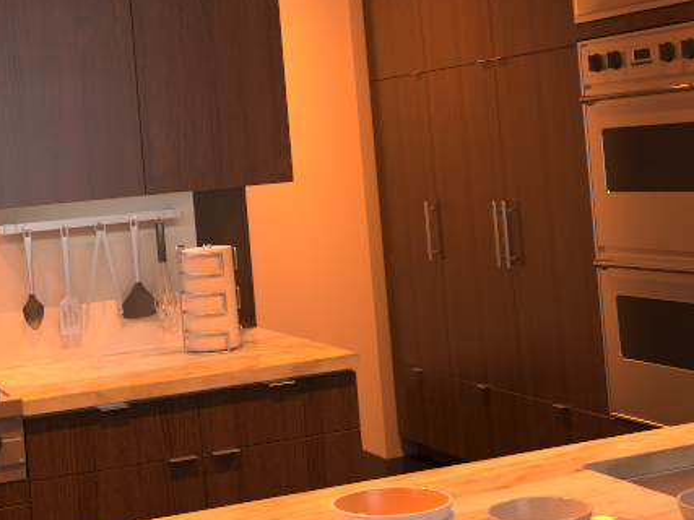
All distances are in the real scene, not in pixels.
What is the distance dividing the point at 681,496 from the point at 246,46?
2.44 m

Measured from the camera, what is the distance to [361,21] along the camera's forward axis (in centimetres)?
666

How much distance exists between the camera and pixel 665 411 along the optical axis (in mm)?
4795

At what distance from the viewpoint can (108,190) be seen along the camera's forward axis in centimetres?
395

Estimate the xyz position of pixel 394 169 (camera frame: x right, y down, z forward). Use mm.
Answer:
(213, -409, 6515)

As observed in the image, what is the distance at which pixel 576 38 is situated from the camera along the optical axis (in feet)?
16.5

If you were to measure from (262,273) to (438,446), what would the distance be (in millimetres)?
2039

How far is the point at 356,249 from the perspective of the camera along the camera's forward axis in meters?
6.85

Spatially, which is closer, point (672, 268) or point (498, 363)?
point (672, 268)

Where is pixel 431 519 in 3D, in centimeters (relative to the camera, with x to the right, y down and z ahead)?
(9, 28, 162)

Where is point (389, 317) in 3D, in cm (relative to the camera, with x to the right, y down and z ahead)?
(19, 26, 674)

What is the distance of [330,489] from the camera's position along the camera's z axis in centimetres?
238

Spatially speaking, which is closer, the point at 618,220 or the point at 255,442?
the point at 255,442

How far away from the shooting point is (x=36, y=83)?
12.7 ft

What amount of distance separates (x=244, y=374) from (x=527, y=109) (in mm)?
2074

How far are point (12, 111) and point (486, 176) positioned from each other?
7.84ft

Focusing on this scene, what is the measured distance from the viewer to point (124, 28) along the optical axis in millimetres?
3948

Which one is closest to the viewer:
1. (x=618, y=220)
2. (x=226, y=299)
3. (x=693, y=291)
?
(x=226, y=299)

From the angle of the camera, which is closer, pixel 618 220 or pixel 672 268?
pixel 672 268

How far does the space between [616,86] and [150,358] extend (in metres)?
1.84

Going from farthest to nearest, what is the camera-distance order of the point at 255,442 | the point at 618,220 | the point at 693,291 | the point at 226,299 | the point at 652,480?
the point at 618,220 → the point at 693,291 → the point at 226,299 → the point at 255,442 → the point at 652,480

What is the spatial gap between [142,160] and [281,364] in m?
0.71

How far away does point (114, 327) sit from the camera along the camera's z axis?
14.1 feet
